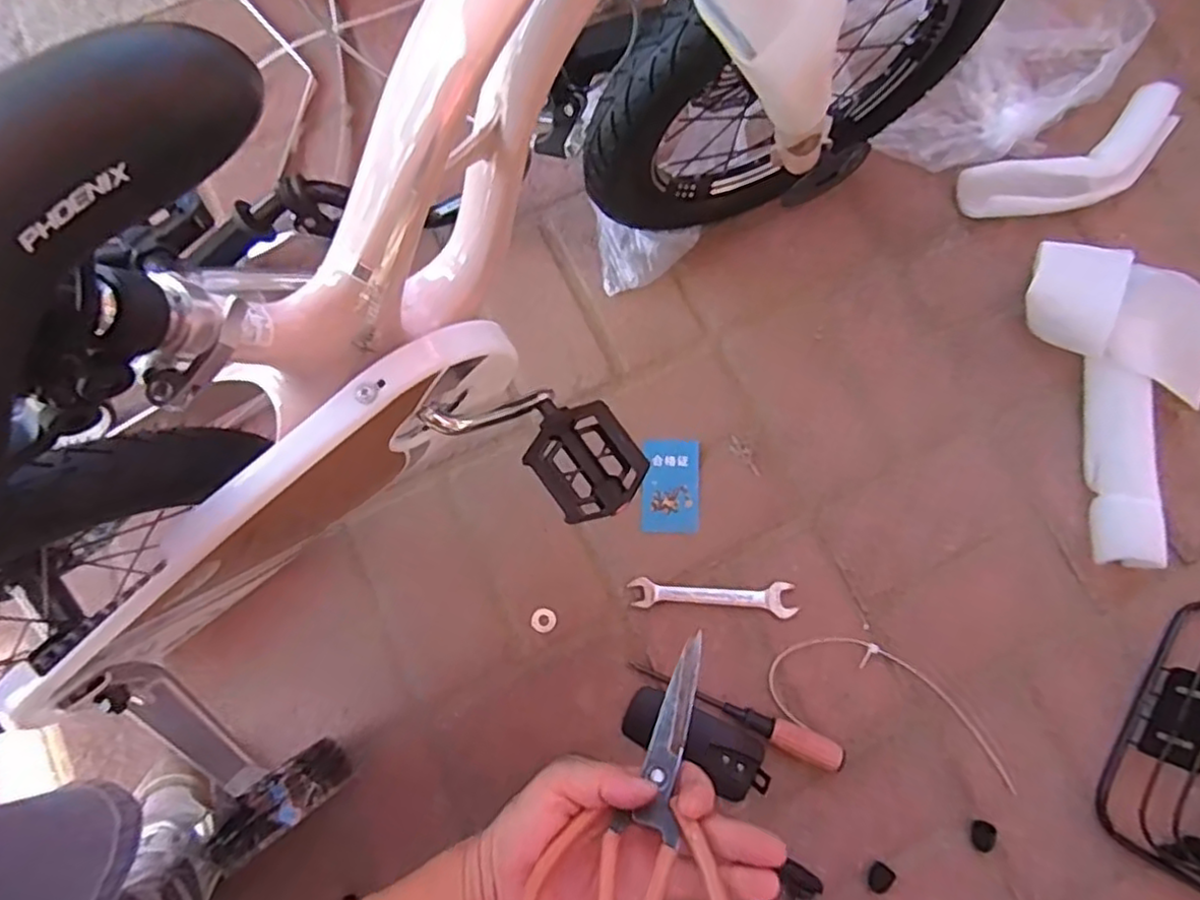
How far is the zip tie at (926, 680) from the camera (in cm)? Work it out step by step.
Edge pixels: (766, 686), (1003, 763)
Actual size across the line of sight ≈ 23.0 cm
Size in the image = sqrt((1003 - 766)^2 + (763 - 686)^2) = 249 px
Focal length ≈ 680 px
Depth = focal length * actual size / size in the image = 680 * 23.0 / 249 = 62.8 cm
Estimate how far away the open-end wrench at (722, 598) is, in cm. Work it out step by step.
Edge pixels: (632, 602), (798, 608)
Actual size across the line of sight ≈ 15.5 cm
Size in the image = sqrt((798 - 632)^2 + (608 - 602)^2) = 166 px
Depth = focal length * actual size / size in the image = 680 * 15.5 / 166 = 63.5 cm
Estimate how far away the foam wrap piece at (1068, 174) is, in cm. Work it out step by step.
Edge pixels: (966, 216), (1179, 117)
Actual size across the line of sight ≈ 24.3 cm
Size in the image = sqrt((1179 - 966)^2 + (216 - 117)^2) = 235 px
Depth = focal length * actual size / size in the image = 680 * 24.3 / 235 = 70.3 cm
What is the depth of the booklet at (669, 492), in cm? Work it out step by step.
Edge pixels: (670, 439), (669, 533)
Actual size across the line of sight ≈ 9.1 cm
Size in the image = sqrt((670 - 669)^2 + (533 - 439)^2) = 94 px
Depth = focal length * actual size / size in the image = 680 * 9.1 / 94 = 65.8 cm
